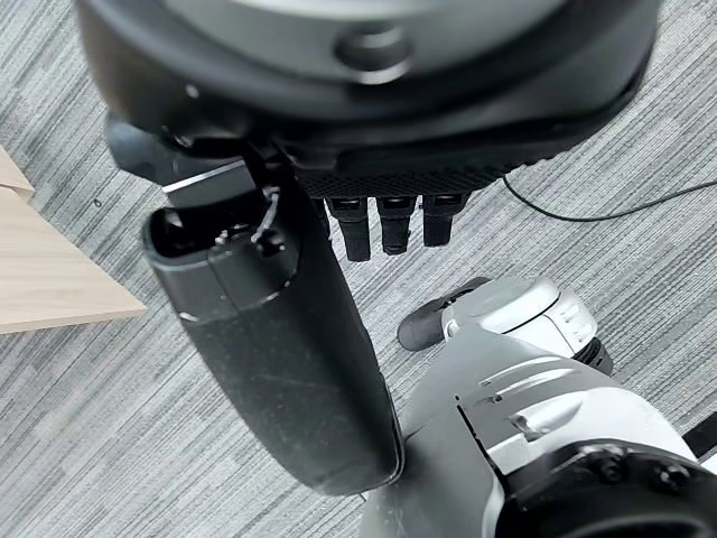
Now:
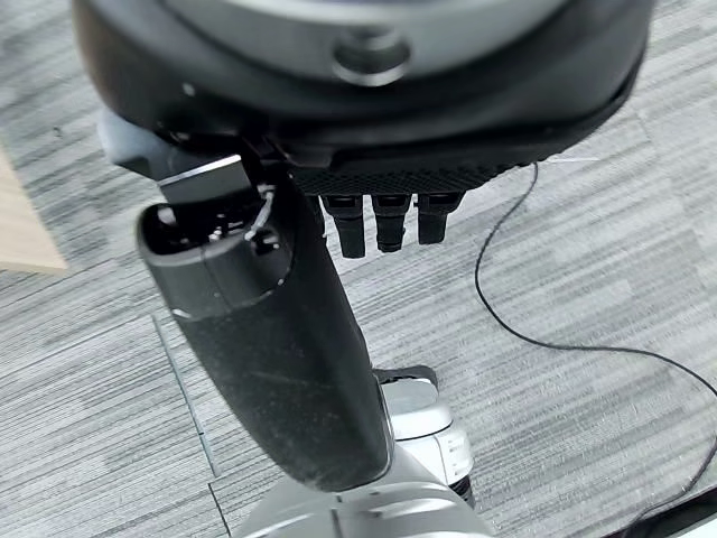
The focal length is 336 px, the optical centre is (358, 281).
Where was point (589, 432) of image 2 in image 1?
[684, 291]
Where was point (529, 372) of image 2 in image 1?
[596, 253]
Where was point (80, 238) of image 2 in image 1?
[147, 282]
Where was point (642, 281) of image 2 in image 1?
[689, 113]
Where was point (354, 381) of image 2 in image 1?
on the gripper
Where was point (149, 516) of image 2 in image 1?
[286, 493]
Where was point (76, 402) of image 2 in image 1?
[195, 417]
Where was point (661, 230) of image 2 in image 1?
[689, 51]
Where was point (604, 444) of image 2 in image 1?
[706, 297]
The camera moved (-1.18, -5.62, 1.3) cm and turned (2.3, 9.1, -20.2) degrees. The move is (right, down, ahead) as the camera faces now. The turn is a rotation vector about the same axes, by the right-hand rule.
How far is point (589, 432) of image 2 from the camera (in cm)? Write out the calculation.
Same point in image 1: (684, 291)
Lens distortion: small
With the camera's turn undone = (684, 291) rotated by (-2.3, -9.1, 20.2) degrees = (574, 393)
Shift in y = 393 - 432 = -39 px
Pixels from centre = 393 - 281 = 112 px
Depth = (focal length × move down - pixels from centre × move ahead) / shift = (336 × (-5.62) - 112 × 1.3) / (-39) = (-1888.32 - 145.6) / (-39) = -2033.92 / (-39) = 52.2 cm
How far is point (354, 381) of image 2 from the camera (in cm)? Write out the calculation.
Same point in image 1: it moves with the camera, so can't triangulate
Depth by eye ≈ 8.7 cm
